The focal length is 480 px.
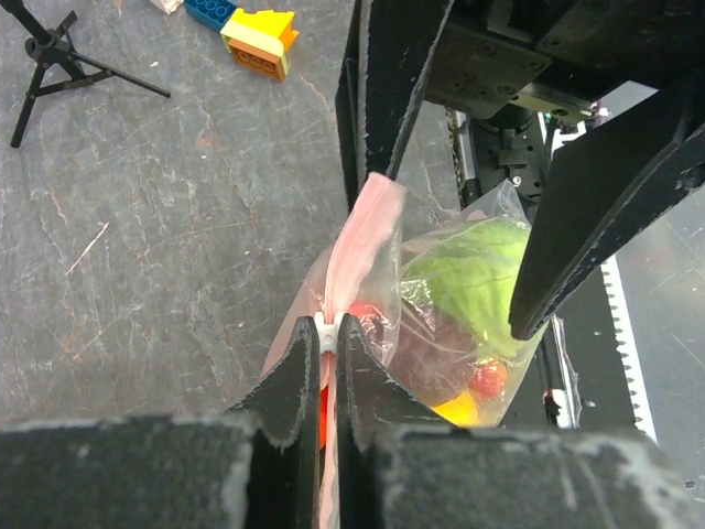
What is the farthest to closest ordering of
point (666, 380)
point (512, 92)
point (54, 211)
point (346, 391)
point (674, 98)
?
point (54, 211)
point (666, 380)
point (512, 92)
point (674, 98)
point (346, 391)

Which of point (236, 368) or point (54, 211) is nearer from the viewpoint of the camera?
point (236, 368)

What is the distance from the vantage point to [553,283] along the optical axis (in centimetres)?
16.0

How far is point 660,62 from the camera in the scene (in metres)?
0.127

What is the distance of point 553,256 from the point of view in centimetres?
16.5

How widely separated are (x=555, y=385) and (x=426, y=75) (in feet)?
1.237

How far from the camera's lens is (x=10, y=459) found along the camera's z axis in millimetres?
32

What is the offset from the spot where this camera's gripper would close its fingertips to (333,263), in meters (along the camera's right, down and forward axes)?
(0.001, -0.019, 0.000)

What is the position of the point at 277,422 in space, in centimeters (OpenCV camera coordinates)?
(-1.1, 2.4, 7.1)

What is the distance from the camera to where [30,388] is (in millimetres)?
451

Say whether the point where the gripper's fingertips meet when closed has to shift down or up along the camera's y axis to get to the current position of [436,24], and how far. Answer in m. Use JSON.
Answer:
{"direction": "up", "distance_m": 0.074}

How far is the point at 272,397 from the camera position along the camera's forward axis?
0.276 ft

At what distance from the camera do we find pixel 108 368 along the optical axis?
452 mm

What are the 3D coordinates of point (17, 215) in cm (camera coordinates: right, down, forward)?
(-36.6, -5.4, 50.4)

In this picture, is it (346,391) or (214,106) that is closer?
(346,391)

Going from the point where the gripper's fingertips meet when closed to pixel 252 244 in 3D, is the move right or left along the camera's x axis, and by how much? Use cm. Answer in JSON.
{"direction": "left", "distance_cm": 9.4}

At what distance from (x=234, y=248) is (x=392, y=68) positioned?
385 millimetres

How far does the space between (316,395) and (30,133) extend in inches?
23.72

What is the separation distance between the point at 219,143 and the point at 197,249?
0.399ft

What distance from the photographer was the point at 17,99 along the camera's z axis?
0.547 m

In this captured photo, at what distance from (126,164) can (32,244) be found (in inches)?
5.08

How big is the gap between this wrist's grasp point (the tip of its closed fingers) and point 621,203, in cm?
9.2

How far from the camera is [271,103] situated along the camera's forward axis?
52.6cm

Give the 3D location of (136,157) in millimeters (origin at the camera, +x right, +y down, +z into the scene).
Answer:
(-239, -118, 516)

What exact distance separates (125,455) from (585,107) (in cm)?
19.2

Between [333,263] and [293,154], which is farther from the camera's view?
[293,154]

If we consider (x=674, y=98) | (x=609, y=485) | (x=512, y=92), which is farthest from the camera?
(x=512, y=92)
